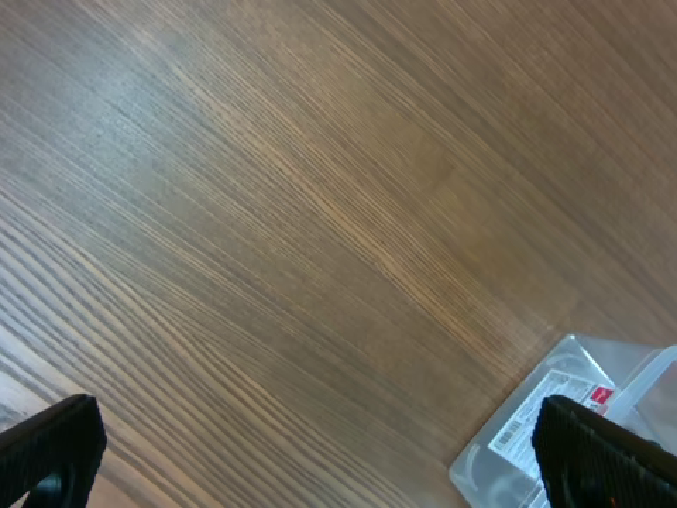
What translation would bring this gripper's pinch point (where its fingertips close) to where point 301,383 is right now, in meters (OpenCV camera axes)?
(-0.024, 0.061, 0.242)

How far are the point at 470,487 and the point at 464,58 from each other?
0.334m

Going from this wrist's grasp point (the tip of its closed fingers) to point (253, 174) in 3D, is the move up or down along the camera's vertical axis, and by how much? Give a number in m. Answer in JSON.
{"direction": "up", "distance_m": 0.090}

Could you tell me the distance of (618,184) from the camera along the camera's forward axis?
40.5 cm

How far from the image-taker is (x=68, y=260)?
11.48 inches

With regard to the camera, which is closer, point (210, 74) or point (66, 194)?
point (66, 194)

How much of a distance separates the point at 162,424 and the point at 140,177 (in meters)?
0.170

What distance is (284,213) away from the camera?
328 mm

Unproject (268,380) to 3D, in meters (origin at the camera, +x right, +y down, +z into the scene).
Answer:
(-0.051, 0.092, 0.330)

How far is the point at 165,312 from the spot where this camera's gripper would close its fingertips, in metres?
0.243

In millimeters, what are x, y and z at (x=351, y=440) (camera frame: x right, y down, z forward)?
(10, 143, 349)

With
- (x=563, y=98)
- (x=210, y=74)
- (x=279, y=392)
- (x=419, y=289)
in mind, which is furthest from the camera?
(x=563, y=98)

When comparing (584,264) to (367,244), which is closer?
(367,244)

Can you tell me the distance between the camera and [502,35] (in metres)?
0.370

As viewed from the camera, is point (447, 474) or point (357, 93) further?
point (447, 474)

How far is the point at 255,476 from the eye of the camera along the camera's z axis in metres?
0.331

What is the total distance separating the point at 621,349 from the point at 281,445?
258 mm

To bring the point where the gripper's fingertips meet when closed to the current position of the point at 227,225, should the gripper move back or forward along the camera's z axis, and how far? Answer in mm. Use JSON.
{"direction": "forward", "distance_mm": 223}

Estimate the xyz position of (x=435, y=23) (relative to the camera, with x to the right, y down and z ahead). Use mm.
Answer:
(74, -178, 354)

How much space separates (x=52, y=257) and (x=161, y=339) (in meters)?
0.087

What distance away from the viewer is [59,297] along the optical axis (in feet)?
0.955

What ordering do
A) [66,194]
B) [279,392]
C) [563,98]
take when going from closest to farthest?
[66,194] < [279,392] < [563,98]

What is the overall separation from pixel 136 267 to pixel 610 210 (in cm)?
38.9

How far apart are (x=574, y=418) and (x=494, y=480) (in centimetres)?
29.1

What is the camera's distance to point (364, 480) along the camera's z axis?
1.160 feet

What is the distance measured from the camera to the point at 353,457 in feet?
1.149

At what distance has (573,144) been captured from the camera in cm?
39.1
